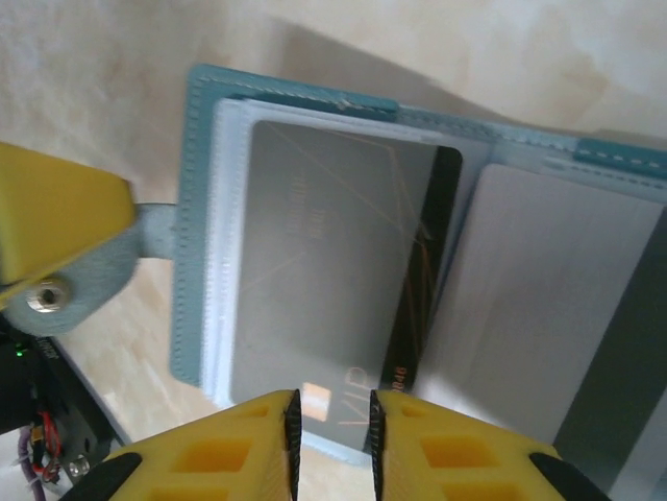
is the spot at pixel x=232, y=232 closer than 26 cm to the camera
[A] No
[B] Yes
[B] Yes
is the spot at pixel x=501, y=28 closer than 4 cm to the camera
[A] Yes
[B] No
[B] No
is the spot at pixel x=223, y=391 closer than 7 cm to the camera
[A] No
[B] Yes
[A] No
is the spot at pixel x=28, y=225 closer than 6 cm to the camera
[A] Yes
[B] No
[B] No
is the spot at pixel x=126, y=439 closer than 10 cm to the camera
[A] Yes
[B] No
[B] No
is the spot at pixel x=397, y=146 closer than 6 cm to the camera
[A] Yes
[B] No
[B] No
